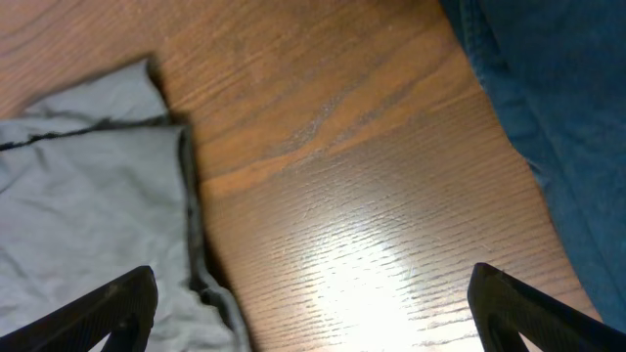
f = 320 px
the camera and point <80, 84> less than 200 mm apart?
No.
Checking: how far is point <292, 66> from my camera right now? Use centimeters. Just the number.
22.3
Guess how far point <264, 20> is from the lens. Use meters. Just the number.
0.221
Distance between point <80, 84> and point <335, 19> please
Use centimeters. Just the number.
22.6
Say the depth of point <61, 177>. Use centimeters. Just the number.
30.1
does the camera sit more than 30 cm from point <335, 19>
No.
